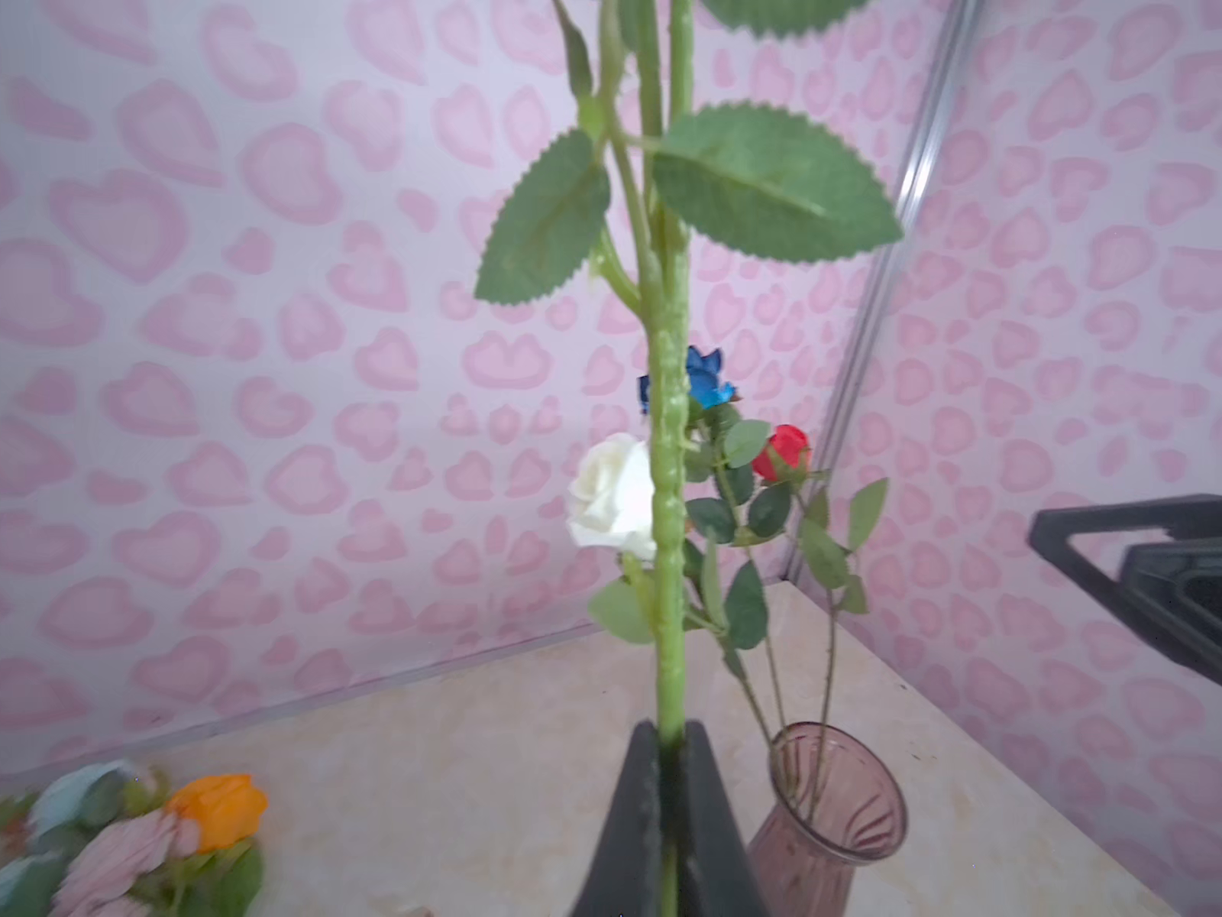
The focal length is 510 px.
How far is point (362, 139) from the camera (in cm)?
45.0
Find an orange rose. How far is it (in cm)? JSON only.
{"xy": [224, 804], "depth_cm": 42.4}
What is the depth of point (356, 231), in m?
0.470
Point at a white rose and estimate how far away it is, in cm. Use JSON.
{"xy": [611, 491], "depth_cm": 22.2}
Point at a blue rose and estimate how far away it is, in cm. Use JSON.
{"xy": [712, 393], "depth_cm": 34.8}
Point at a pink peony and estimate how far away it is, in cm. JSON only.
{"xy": [132, 845], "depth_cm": 36.0}
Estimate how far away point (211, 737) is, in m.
0.522
